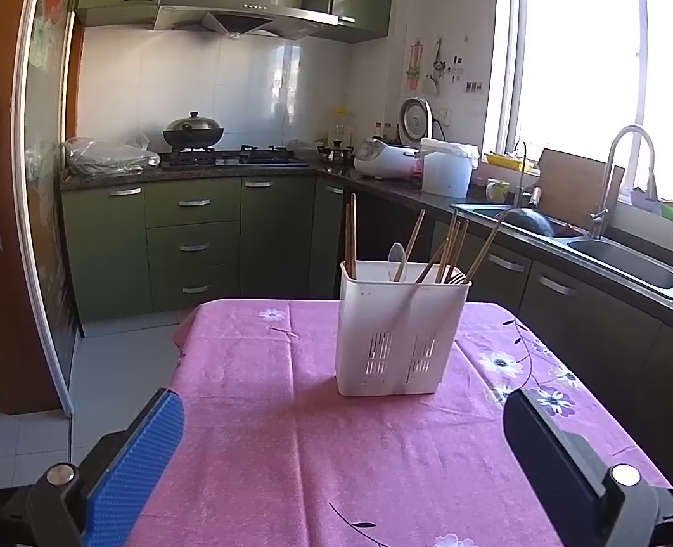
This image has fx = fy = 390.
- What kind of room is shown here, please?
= A home kitchen.
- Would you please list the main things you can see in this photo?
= I can see a white utensil holder with chopsticks, a pink floral tablecloth, green cabinets, a stove with a lidded pan, a range hood, a sink with a faucet, and a window.
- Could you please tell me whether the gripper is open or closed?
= The gripper is open, with its two fingers spread wide apart.
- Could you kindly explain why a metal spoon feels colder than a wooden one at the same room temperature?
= Metal conducts heat away from your hand faster than wood does, so it feels colder.
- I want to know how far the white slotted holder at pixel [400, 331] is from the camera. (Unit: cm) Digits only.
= 42.8
